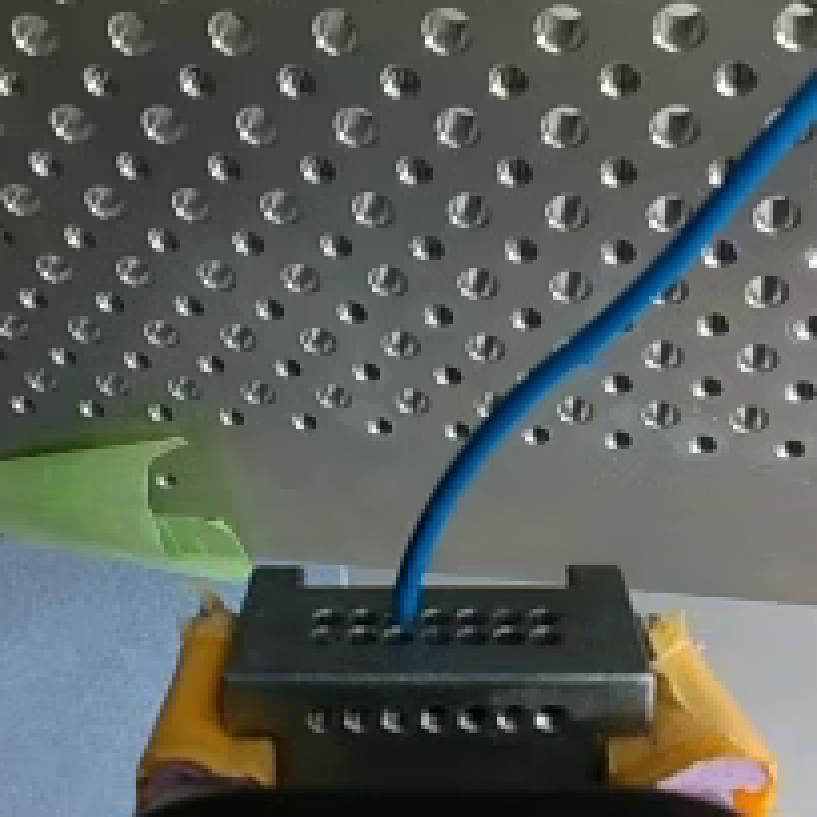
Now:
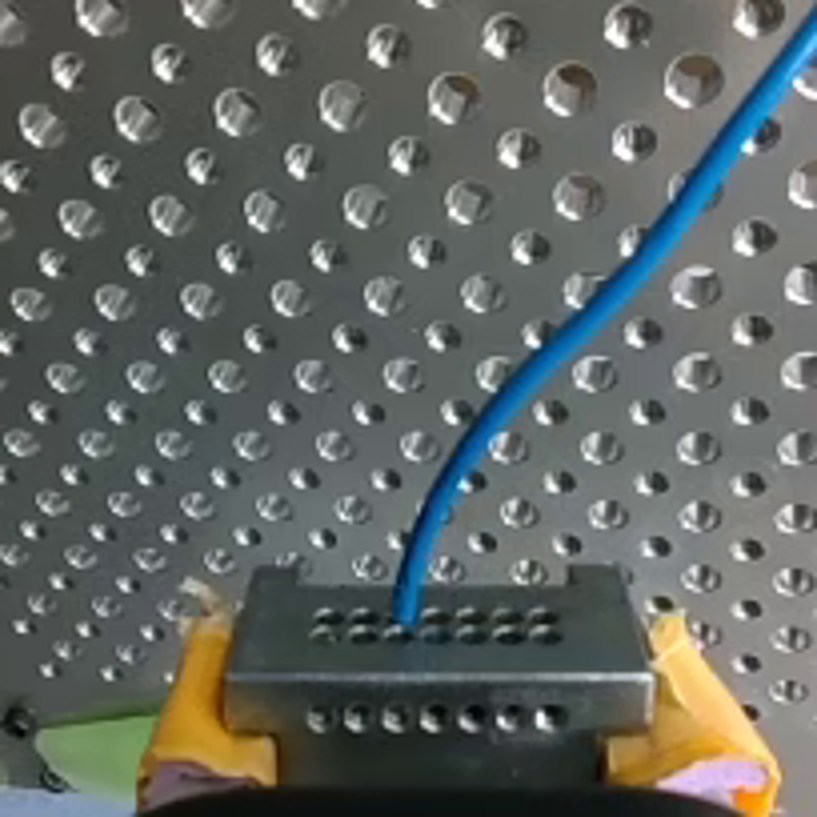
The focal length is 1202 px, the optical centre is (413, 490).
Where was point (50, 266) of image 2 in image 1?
out of view
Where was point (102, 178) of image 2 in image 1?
out of view
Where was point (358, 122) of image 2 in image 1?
out of view
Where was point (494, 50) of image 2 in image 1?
out of view
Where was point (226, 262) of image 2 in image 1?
out of view
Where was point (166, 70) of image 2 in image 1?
out of view
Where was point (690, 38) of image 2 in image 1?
out of view
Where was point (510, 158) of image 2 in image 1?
out of view
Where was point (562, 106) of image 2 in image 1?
out of view
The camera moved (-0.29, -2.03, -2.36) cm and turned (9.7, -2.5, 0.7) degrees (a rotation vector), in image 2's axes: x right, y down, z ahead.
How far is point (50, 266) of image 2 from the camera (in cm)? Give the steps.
Same point in image 1: out of view, so can't triangulate
Depth: about 25.7 cm
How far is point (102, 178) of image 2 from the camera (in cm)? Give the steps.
Same point in image 1: out of view, so can't triangulate
Depth: about 23.8 cm
